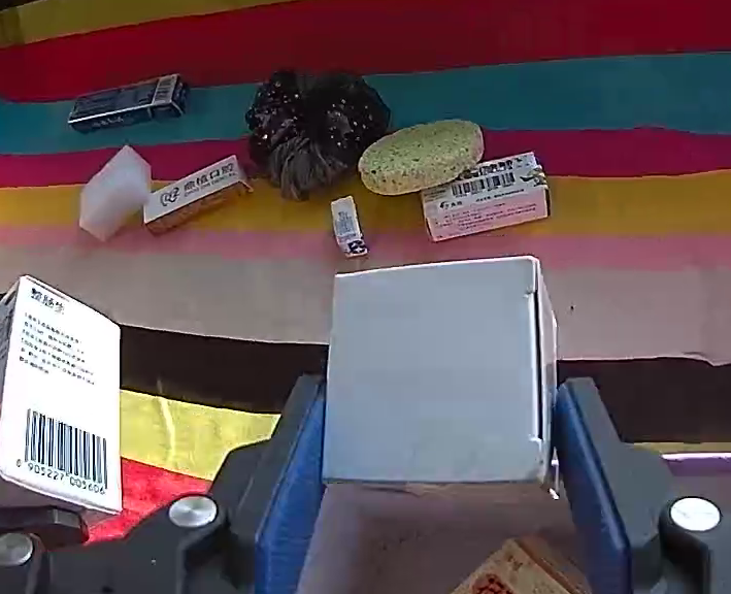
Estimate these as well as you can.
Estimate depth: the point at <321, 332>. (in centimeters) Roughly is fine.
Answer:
about 36 centimeters
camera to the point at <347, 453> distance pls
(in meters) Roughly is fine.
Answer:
about 0.11 meters
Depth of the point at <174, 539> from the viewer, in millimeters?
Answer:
about 74 millimeters
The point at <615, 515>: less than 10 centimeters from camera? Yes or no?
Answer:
yes
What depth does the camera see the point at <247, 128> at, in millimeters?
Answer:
about 451 millimeters
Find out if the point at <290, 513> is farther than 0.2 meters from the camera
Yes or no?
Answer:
no
